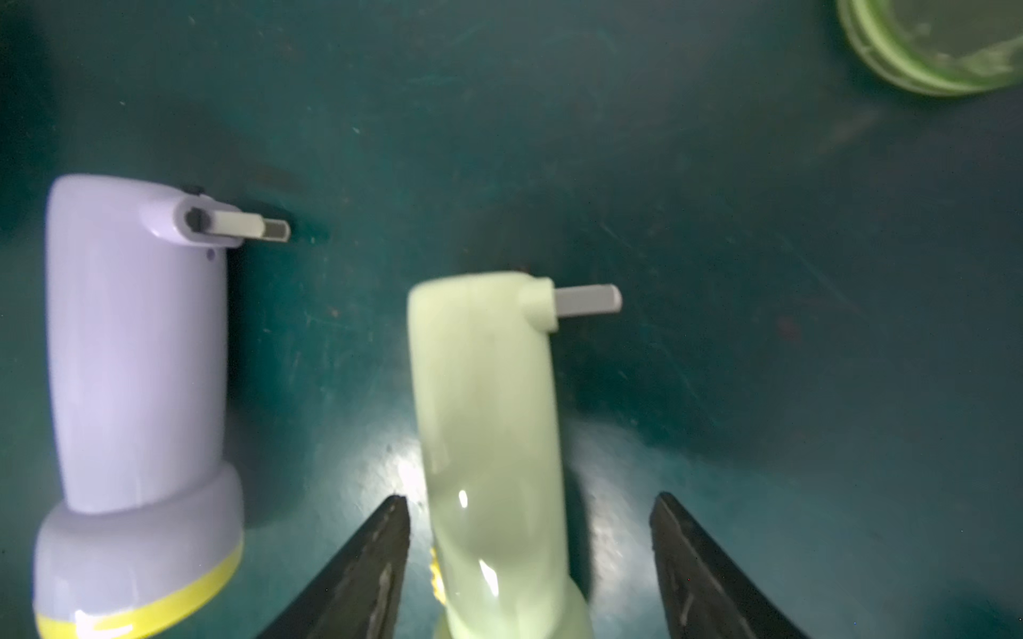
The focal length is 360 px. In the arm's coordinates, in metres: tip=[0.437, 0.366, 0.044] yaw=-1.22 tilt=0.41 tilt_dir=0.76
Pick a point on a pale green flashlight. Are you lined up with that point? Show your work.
Pale green flashlight: at (487, 443)
Going straight down, the gripper lands at: (521, 518)
Gap right in the picture ≈ -0.005 m
Gap up in the picture ≈ 0.025 m
Picture right, in the arm's axes = (cos(yaw), sin(yaw)) = (cos(-1.22), sin(-1.22)) = (0.344, -0.939)
Picture up, in the arm's axes = (-sin(yaw), cos(yaw)) = (0.939, 0.344)
Move = gap right × picture right + gap up × picture up = -0.005 × (0.344, -0.939) + 0.025 × (0.939, 0.344) = (0.022, 0.013) m
Goal = tip + move = (0.437, 0.366) + (0.022, 0.013) = (0.459, 0.379) m
Length of the move = √(0.022² + 0.013²) = 0.026 m
Lined up (within 0.02 m)? 0.026 ≥ 0.02, so no
